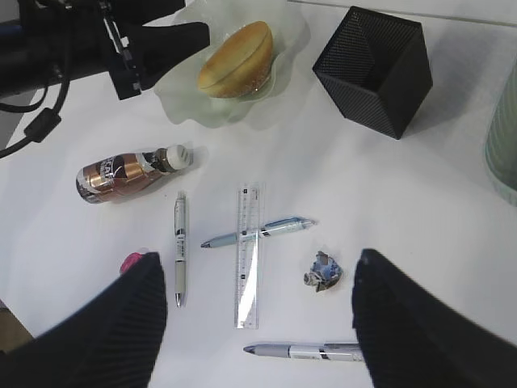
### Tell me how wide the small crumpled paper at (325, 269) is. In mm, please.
31 mm.

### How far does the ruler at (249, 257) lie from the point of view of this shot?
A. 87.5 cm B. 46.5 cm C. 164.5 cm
B. 46.5 cm

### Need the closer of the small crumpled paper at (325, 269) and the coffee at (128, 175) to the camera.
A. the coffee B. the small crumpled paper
B. the small crumpled paper

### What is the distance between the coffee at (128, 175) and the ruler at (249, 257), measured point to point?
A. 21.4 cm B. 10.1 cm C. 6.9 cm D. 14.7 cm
A. 21.4 cm

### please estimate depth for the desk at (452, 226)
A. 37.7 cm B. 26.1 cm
A. 37.7 cm

